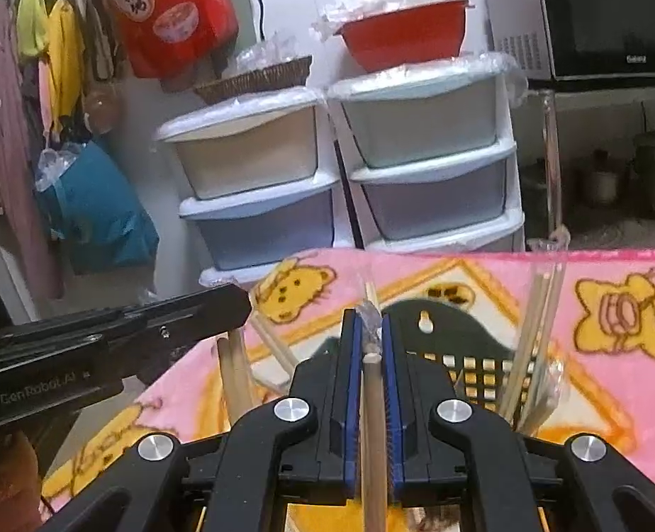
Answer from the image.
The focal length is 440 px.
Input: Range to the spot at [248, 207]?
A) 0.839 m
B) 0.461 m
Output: A
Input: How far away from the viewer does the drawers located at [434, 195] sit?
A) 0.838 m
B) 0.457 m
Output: A
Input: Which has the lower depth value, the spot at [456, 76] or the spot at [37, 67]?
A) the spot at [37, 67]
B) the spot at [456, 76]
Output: B
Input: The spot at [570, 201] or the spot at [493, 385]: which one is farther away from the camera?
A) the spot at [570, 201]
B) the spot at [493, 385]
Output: A
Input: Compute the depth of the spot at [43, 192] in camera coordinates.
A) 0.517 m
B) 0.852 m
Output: B
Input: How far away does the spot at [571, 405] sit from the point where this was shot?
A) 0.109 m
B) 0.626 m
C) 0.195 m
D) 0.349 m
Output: D
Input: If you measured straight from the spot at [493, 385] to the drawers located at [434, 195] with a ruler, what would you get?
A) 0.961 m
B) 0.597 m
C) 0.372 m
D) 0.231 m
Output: B
